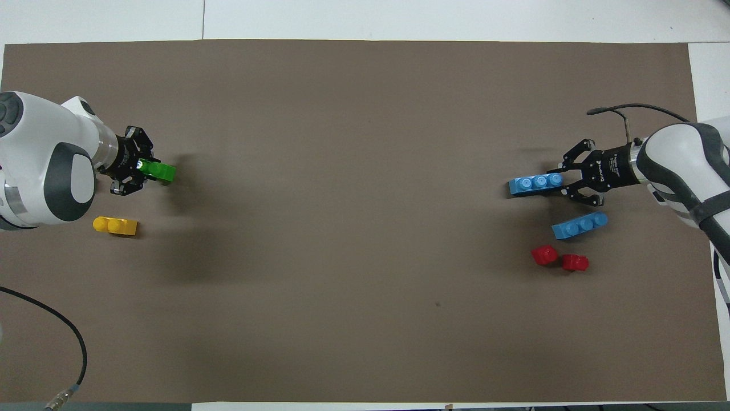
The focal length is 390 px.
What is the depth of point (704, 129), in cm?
51.5
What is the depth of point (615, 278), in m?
0.841
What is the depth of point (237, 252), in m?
0.849
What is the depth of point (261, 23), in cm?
90.8
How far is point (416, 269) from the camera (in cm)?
84.3
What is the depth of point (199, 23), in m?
0.911
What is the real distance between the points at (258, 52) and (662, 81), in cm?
92.1
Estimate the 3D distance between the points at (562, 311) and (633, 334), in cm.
15.0
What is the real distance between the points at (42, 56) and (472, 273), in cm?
110.5
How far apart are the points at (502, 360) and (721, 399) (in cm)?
45.6
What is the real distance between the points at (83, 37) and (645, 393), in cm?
147.1
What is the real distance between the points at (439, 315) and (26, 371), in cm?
87.0
